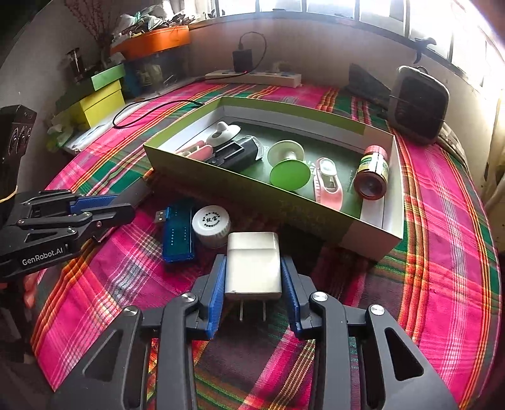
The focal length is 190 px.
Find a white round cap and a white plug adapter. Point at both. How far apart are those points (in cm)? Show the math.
White round cap: pixel (210, 222), depth ≈ 13.0 cm
White plug adapter: pixel (254, 263), depth ≈ 11.0 cm
Offset across the image ≈ 3.7 cm
Depth offset = 13.0 - 11.0 = 2.0 cm
Total distance = √(offset across the image² + depth offset²) = √(3.7² + 2.0²) = 4.2 cm
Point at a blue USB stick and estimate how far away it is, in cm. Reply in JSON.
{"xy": [178, 235], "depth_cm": 13.1}
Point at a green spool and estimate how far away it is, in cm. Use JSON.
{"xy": [288, 170], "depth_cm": 14.8}
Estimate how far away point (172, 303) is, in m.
0.073
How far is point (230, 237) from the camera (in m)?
0.120
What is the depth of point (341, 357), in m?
0.044
